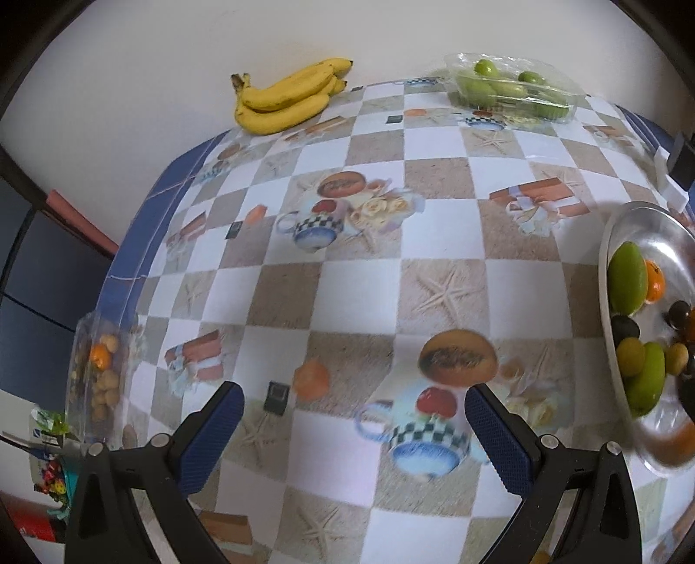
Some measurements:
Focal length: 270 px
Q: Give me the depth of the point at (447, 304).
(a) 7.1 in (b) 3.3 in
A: a
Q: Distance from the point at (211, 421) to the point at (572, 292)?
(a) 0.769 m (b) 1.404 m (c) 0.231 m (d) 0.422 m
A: c
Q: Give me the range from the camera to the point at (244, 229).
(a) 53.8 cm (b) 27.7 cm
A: b
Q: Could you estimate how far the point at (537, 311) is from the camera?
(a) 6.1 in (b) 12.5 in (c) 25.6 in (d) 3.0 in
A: a
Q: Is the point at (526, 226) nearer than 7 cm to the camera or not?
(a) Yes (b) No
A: b
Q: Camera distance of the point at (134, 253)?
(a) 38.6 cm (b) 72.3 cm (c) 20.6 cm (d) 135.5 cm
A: a
